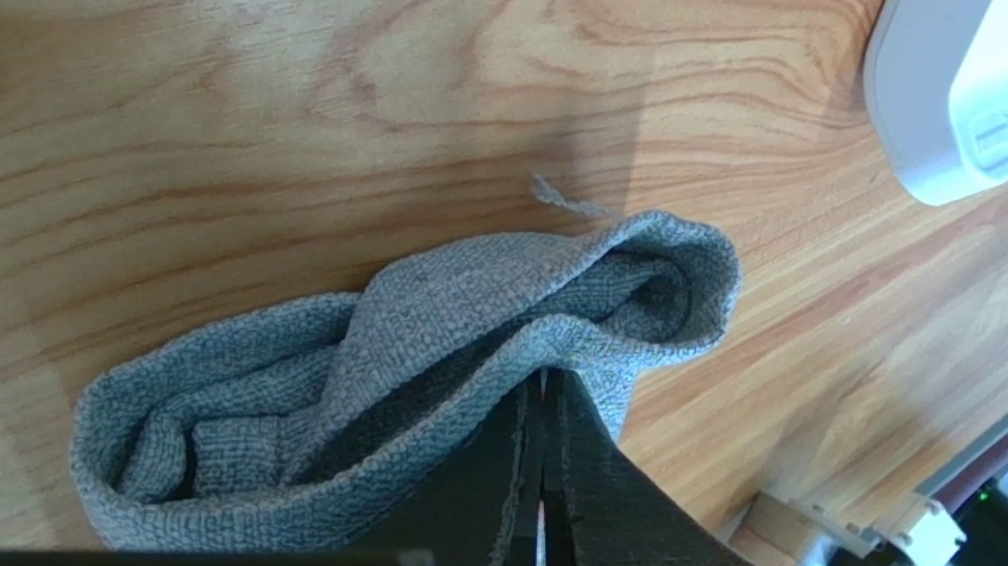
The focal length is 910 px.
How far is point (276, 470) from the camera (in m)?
0.116
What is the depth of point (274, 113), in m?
0.098
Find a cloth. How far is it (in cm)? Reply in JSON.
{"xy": [264, 431], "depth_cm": 11.6}
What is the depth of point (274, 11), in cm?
9.1
